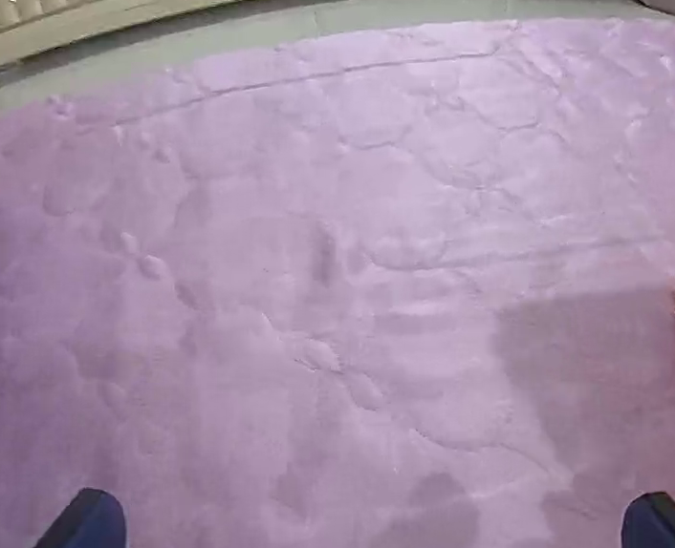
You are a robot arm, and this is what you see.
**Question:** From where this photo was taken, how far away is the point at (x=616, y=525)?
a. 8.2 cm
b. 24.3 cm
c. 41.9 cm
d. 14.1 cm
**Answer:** d. 14.1 cm

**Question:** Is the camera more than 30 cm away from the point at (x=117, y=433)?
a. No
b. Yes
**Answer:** a. No

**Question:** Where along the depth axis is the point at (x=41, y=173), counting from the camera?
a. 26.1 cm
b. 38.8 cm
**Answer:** a. 26.1 cm

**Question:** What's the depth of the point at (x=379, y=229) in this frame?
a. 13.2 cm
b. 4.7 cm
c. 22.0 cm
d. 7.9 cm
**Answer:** c. 22.0 cm

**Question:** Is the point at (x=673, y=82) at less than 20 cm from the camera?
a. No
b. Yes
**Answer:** a. No

